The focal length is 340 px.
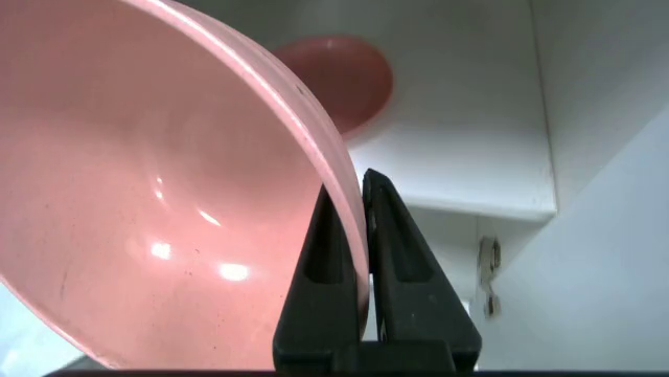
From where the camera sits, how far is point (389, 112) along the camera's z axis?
1.090 feet

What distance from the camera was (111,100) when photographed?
130mm

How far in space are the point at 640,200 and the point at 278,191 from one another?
0.20 m

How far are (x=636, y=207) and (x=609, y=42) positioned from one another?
119mm

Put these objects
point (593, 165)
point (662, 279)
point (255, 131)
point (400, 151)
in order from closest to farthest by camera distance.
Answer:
point (255, 131) < point (662, 279) < point (593, 165) < point (400, 151)

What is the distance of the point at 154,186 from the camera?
14.9 centimetres

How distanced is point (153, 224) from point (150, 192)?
0.01 metres

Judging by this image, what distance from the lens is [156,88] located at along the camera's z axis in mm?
127

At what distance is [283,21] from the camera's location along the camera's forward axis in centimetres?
42.9

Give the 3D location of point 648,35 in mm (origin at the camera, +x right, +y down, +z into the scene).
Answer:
(181, -90, 193)

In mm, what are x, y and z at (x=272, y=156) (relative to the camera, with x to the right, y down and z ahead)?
(-23, -14, 134)

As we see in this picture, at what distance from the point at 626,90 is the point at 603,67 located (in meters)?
0.04

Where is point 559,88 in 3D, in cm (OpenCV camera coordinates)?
(20.2, -9.2, 30.0)

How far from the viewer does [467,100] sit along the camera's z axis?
324 millimetres

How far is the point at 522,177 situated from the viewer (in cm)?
27.8

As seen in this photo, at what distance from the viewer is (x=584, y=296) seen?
0.787 feet

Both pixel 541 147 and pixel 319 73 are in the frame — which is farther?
pixel 319 73

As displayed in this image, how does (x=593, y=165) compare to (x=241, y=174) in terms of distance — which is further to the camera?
(x=593, y=165)

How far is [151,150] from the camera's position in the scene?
14.4 centimetres

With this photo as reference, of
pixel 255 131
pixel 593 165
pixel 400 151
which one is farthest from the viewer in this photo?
pixel 400 151

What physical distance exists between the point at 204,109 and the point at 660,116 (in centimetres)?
22.8

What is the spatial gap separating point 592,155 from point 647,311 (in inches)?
4.17

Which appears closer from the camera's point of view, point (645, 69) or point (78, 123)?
point (78, 123)
